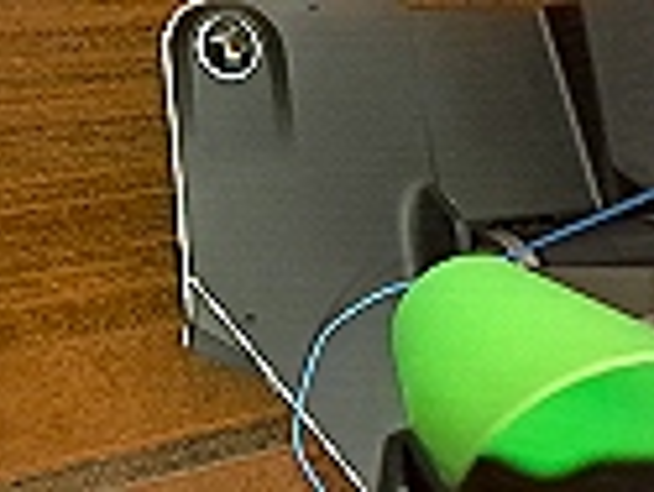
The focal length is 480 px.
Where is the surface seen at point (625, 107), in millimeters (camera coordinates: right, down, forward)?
(308, -143, 484)

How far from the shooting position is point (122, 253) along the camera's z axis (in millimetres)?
668

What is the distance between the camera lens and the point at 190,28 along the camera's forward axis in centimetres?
40.7

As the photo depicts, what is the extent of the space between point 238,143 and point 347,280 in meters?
0.150

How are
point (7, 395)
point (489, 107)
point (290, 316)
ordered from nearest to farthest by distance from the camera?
point (290, 316), point (489, 107), point (7, 395)

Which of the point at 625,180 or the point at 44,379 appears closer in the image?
the point at 625,180

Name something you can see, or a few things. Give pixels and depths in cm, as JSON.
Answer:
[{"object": "bright green bowl", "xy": [536, 369], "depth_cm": 10.1}]

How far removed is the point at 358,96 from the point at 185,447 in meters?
0.548

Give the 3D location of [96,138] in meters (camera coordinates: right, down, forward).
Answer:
(-0.318, -0.149, 0.661)

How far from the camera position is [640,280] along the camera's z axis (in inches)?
10.24

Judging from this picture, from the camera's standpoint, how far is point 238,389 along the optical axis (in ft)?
2.294

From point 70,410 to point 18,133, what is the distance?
1.261 feet

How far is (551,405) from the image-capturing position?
0.512 feet

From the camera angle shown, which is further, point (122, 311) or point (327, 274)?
point (122, 311)

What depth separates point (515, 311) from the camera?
0.129 meters

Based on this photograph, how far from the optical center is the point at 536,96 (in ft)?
1.577

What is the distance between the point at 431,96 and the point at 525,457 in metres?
0.366

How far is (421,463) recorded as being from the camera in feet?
0.361
